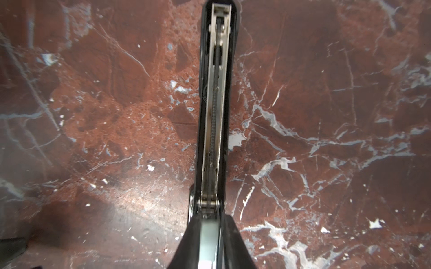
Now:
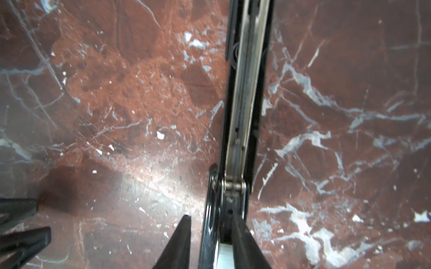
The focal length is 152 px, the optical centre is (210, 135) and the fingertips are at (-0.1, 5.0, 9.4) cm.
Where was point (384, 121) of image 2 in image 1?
[335, 146]
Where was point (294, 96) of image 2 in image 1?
[263, 129]
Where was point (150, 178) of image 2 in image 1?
[141, 208]
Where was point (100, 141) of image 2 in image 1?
[94, 176]
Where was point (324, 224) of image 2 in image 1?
[298, 237]
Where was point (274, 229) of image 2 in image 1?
[256, 246]
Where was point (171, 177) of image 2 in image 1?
[161, 205]
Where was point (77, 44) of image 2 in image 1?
[75, 91]
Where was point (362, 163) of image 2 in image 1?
[323, 182]
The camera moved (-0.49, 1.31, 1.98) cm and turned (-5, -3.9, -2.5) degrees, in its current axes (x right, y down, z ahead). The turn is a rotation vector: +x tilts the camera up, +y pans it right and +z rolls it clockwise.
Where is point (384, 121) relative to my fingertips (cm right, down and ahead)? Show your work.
Same point in image 1: (335, 146)
Lens distortion: small
Without the rotation = (335, 146) rotated by (5, 3.9, 2.5) degrees = (352, 139)
Parallax in x = 352 - 384 = -32 px
Pixels from centre = 352 - 210 = 142 px
Depth = (focal length × move right - pixels from centre × move ahead) / parallax = (152 × (-0.49) - 142 × 1.98) / (-32) = (-74.48 - 281.16) / (-32) = -355.64 / (-32) = 11.1 cm
Right of the camera = (x - centre x) × depth / focal length = (384 - 210) × 11.1 / 152 = 12.7 cm
Down from the camera = (y - centre y) × depth / focal length = (121 - 135) × 11.1 / 152 = -1.0 cm
Offset = (right, down, depth) - fingertips = (12.7, -1.0, 11.1) - (-0.1, 5.0, 9.4) = (12.8, -6.0, 1.7) cm
Would the fingertips close on that exact spot? no
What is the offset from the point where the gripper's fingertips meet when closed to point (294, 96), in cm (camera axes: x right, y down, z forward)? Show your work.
Same point in image 1: (263, 129)
Lens distortion: small
Without the rotation = (263, 129) rotated by (5, 3.9, 2.5) degrees = (276, 118)
Parallax in y = 118 - 96 = 22 px
Pixels from centre = 118 - 135 = -17 px
Depth = (focal length × move down - pixels from centre × move ahead) / parallax = (152 × 1.31 - (-17) × 1.98) / 22 = (199.12 - (-33.66)) / 22 = 232.78 / 22 = 10.6 cm
Right of the camera = (x - centre x) × depth / focal length = (294 - 210) × 10.6 / 152 = 5.9 cm
Down from the camera = (y - centre y) × depth / focal length = (96 - 135) × 10.6 / 152 = -2.7 cm
Offset = (right, down, depth) - fingertips = (5.9, -2.7, 10.6) - (-0.1, 5.0, 9.4) = (6.0, -7.7, 1.2) cm
Would the fingertips close on that exact spot? no
